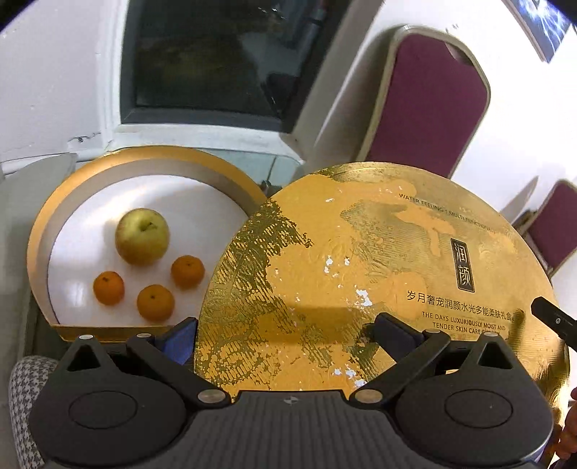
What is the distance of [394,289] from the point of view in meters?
0.168

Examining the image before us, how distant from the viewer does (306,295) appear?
15.5 centimetres

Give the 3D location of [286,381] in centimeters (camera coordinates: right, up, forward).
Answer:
(-0.3, -6.6, 12.6)

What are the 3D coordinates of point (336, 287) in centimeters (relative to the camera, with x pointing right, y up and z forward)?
(2.6, -2.2, 16.2)

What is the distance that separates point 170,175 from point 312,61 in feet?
1.457

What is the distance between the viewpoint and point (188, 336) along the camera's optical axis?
0.118 m

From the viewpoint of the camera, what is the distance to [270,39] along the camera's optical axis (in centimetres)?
48.6

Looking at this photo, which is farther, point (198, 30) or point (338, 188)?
point (198, 30)

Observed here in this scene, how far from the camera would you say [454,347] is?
0.085m

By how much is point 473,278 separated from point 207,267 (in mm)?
329

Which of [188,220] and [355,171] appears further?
[188,220]

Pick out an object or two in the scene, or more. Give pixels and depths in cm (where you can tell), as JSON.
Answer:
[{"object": "yellow-green apple", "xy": [141, 236], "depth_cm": 28.5}, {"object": "dark glass-fronted cabinet", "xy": [216, 61]}, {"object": "round gold lid", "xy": [361, 274], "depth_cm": 16.9}, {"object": "open round gold box", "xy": [47, 224]}, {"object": "houndstooth fabric", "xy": [25, 390]}]

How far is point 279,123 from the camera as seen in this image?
0.686 meters

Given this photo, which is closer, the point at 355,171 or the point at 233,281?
the point at 233,281

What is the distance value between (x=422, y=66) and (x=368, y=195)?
49.8 centimetres

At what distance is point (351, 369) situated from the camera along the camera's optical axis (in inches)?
5.33

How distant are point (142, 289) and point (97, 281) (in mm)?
61

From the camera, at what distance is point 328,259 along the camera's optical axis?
17.0cm
